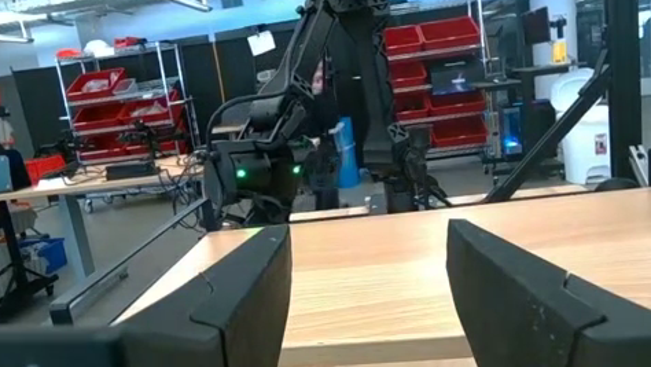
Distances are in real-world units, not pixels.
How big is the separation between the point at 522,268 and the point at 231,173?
0.48 m

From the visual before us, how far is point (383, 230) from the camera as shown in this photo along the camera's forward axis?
35.7 cm

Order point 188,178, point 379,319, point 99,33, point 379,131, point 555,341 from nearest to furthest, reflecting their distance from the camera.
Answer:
point 555,341 → point 379,319 → point 379,131 → point 188,178 → point 99,33

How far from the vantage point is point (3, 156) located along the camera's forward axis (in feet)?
7.70

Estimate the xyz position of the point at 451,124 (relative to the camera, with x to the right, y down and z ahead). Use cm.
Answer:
(122.5, -57.7, 429.1)

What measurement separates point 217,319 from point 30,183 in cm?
285.6

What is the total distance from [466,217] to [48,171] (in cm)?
280.5

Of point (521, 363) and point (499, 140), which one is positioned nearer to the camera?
point (521, 363)

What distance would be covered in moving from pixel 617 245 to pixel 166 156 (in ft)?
9.14

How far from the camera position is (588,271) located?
244 mm

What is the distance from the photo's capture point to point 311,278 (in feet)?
0.95

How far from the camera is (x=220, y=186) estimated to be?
0.53 metres

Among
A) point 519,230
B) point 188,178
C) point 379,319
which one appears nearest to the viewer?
point 379,319

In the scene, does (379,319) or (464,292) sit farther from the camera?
(379,319)

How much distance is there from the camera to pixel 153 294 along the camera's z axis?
1.008 feet

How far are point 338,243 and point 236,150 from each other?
244 mm

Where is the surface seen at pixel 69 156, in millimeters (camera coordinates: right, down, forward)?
(-1651, -179, 2869)

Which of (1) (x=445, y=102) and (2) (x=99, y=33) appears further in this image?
(2) (x=99, y=33)

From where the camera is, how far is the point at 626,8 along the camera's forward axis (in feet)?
2.12

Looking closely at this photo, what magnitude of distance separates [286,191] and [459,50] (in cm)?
396.5

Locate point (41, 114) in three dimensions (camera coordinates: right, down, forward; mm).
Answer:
(-3033, -736, 4736)

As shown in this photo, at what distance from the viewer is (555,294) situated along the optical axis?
0.223 ft

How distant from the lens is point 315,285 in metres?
0.28
